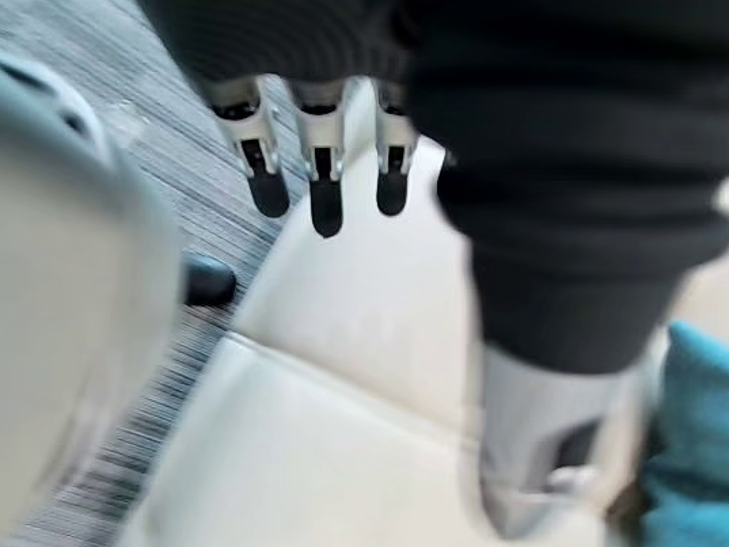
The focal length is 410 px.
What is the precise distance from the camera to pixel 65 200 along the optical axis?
111mm

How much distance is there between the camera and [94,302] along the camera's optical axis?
121mm

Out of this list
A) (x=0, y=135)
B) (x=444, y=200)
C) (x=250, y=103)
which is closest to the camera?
(x=444, y=200)

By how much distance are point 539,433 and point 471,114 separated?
0.053 meters

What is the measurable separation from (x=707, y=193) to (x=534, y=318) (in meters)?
0.026

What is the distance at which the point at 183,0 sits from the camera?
0.218 ft

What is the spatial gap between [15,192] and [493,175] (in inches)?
4.45

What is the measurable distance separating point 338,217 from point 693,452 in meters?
0.336

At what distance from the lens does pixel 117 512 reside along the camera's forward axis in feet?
1.670

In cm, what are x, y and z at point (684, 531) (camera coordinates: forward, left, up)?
(28.9, -23.8, -19.2)

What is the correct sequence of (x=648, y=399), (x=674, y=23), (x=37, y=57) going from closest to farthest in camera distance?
(x=674, y=23)
(x=648, y=399)
(x=37, y=57)

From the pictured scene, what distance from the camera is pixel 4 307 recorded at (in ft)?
0.346

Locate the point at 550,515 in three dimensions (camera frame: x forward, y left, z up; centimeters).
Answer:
(8.0, -3.8, -4.9)

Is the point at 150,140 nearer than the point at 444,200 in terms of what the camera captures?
No

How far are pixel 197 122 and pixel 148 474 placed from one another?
19.08 inches

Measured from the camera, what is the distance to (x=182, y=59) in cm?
8.4

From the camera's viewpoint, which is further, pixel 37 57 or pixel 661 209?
pixel 37 57

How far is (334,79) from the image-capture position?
0.263ft

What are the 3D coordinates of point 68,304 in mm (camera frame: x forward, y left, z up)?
(116, 83, -9)

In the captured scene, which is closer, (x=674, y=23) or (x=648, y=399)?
(x=674, y=23)

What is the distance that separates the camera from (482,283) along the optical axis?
66 millimetres

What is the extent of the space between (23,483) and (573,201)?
0.521 feet

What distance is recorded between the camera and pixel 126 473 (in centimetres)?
51.8
